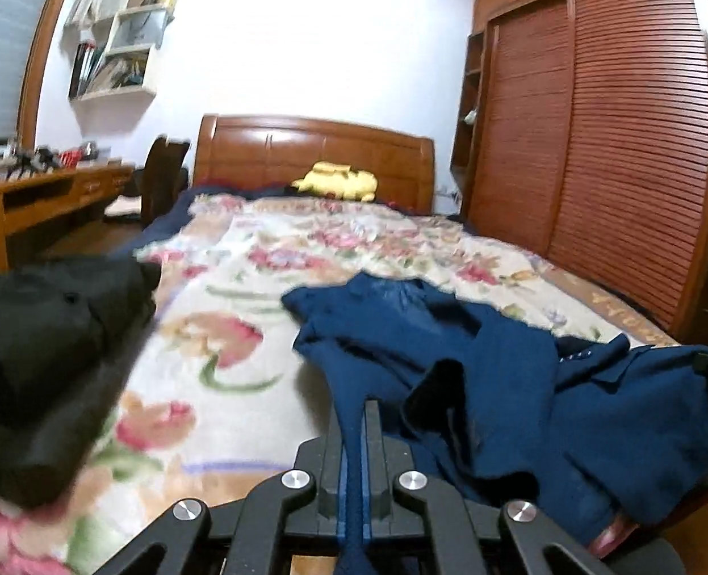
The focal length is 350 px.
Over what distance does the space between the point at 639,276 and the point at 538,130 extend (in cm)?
77.2

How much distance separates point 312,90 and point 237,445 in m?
1.943

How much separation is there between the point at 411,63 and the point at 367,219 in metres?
1.172

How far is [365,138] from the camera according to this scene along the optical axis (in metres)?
1.831

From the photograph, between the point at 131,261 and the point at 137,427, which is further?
the point at 131,261

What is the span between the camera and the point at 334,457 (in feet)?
0.288

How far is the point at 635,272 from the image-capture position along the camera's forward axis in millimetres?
790

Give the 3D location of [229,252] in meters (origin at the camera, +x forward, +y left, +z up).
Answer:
(0.779, 0.287, 0.085)

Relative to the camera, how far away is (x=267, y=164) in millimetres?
1725

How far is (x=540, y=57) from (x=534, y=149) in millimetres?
478

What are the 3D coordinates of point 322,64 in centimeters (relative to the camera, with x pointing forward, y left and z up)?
(170.2, 17.8, 127.7)

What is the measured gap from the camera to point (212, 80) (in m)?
1.589

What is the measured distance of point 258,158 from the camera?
1.708 metres

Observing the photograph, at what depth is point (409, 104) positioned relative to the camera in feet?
6.154

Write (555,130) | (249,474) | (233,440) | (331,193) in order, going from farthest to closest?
(331,193)
(555,130)
(233,440)
(249,474)

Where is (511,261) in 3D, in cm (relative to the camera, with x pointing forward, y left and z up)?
(96.1, -46.1, 8.4)

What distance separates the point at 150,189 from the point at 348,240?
2.409 feet

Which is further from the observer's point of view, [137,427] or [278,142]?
[278,142]

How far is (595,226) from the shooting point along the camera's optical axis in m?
0.952

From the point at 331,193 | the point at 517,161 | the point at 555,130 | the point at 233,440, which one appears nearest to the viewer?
the point at 233,440

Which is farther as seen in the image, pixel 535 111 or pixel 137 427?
pixel 535 111

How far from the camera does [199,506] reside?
0.206 feet

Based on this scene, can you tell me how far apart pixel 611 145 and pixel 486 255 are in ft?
2.001
